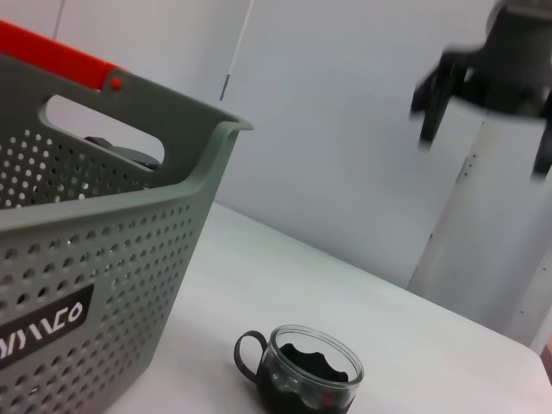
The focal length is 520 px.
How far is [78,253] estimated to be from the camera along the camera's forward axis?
21.3 cm

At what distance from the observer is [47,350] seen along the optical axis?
0.224 metres

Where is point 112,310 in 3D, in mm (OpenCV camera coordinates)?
(-80, 51, 267)

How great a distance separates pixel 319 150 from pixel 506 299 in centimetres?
37.2

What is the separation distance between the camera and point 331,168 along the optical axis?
0.845m

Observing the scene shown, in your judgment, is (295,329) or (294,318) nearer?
(295,329)

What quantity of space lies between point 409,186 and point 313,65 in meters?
0.241

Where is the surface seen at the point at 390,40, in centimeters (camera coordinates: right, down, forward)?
(18.0, -25.6, 79.5)

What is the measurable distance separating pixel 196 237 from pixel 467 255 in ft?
1.980

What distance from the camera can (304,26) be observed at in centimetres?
82.0

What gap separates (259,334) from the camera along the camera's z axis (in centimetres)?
42.4

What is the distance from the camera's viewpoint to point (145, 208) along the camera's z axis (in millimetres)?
239

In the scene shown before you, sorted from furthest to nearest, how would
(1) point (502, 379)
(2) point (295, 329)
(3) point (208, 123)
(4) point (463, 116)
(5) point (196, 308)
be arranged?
(4) point (463, 116) > (1) point (502, 379) > (5) point (196, 308) > (2) point (295, 329) > (3) point (208, 123)

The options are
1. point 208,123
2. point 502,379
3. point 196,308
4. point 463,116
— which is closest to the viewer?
point 208,123

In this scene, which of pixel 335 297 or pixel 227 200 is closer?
pixel 335 297

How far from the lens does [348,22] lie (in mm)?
805

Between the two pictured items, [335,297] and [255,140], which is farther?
[255,140]

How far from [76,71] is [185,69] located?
1.111 ft

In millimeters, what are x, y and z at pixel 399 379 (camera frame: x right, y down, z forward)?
(126, 164, 514)

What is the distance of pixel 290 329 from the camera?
432 mm

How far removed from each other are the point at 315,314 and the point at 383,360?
0.090m

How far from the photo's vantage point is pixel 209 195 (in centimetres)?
33.0

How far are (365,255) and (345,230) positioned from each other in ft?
0.170
